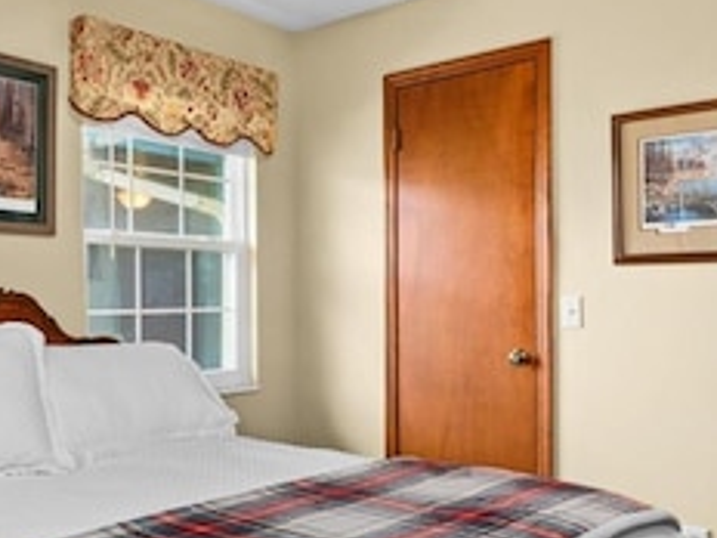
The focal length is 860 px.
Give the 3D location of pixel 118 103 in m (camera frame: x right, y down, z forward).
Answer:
(-0.94, -0.64, 3.25)

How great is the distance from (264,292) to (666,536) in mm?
2428

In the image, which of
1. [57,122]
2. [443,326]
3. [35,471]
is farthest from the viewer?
[443,326]

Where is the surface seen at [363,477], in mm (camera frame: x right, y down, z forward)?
(2, 523, 2145)

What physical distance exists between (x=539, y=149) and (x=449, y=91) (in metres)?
0.50

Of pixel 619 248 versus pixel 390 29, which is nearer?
pixel 619 248

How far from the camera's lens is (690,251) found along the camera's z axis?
10.1 ft

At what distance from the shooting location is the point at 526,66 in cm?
348

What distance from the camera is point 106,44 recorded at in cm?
320

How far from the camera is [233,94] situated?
3.77m

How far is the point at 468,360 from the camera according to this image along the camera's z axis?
3.62 meters

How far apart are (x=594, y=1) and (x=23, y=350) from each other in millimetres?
2383

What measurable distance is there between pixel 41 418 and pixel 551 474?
194 cm

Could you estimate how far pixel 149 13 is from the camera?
3457 millimetres

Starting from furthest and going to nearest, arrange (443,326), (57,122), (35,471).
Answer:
1. (443,326)
2. (57,122)
3. (35,471)

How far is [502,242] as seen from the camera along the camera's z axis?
352 centimetres

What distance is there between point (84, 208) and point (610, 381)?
2.07 meters

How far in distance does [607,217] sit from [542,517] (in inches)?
68.8

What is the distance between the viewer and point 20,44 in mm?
2948

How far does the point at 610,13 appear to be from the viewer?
328 centimetres

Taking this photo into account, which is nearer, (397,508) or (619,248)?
(397,508)

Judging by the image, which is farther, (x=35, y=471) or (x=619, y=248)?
(x=619, y=248)

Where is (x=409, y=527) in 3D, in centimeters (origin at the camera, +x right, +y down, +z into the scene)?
(9, 50, 168)
